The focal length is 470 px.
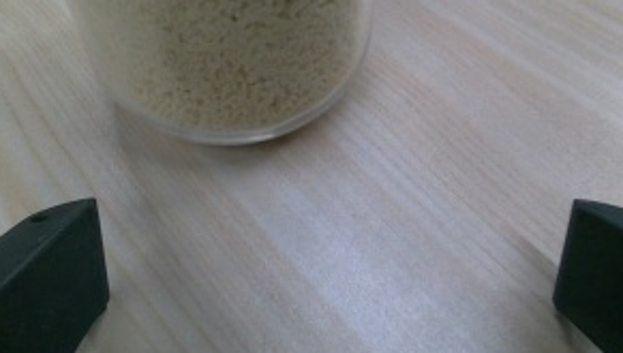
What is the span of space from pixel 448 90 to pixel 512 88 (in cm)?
1.6

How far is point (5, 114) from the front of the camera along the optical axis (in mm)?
104

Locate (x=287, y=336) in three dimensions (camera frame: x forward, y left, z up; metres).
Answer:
(0.083, 0.004, -0.029)

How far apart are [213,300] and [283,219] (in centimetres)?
2.1

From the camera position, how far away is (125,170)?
3.87 inches

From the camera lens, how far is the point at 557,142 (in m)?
0.107

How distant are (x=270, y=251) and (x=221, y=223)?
0.038ft

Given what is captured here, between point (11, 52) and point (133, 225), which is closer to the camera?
point (133, 225)

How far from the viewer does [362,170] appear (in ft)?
0.331

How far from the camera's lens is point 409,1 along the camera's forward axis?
12.7cm

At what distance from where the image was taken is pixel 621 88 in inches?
4.55

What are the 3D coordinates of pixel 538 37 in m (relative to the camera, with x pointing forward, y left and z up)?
(0.122, -0.058, 0.036)

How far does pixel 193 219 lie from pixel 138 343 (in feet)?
0.084

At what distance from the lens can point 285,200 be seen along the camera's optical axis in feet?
0.317

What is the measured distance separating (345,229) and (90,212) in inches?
1.87

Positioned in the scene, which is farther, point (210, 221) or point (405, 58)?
point (405, 58)

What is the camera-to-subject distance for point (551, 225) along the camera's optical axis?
0.097 metres

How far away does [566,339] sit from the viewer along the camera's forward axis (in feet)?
0.281

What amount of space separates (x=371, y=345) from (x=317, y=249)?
0.80 inches

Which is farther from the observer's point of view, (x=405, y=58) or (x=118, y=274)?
(x=405, y=58)

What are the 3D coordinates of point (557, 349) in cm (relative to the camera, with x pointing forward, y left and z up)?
(8.5, -4.4, -3.1)
